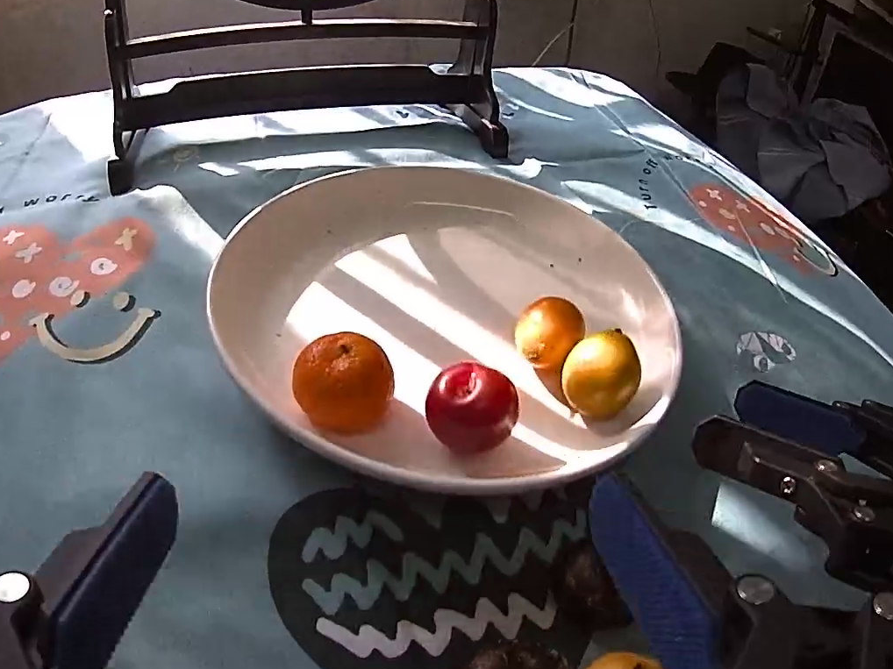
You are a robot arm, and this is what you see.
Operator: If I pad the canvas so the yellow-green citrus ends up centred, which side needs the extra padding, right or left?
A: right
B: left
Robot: A
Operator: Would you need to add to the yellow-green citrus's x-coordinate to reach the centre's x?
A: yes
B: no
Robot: B
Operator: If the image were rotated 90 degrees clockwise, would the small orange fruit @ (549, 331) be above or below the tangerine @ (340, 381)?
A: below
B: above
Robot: A
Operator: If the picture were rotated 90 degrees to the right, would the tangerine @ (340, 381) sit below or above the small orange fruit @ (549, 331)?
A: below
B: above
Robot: B
